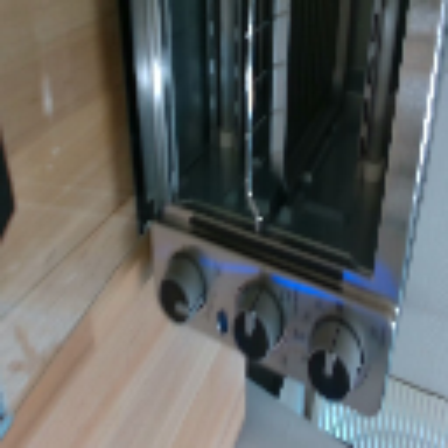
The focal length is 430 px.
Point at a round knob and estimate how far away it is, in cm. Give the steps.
Position in the image: (337, 358)
Edges: (309, 360), (362, 360)
Apparent size = 362 - 309 = 53 px
Real size ≈ 3.4 cm
Depth = focal length × real size / apparent size = 430 × 3.4 / 53 = 27.6 cm
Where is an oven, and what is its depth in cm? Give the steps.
Position in the image: (281, 148)
Edges: (138, 206), (418, 206)
Apparent size = 418 - 138 = 280 px
Real size ≈ 20.6 cm
Depth = focal length × real size / apparent size = 430 × 20.6 / 280 = 31.6 cm
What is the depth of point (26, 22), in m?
0.248
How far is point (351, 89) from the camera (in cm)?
48.8
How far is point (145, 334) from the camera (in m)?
0.408
